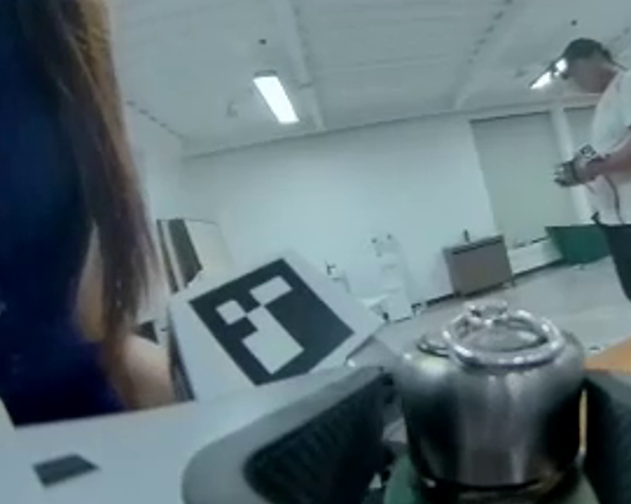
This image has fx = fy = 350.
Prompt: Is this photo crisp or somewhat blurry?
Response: Somewhat blurry

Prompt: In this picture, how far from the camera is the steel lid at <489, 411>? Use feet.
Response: 0.2

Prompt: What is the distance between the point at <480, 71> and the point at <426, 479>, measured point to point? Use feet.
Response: 12.5

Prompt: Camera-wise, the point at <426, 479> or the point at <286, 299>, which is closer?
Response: point at <426, 479>

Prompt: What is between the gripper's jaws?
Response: A shiny metal pot with a lid

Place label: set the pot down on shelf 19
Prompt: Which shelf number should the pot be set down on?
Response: Shelf 19

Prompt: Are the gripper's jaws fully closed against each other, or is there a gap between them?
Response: There is a gap between them

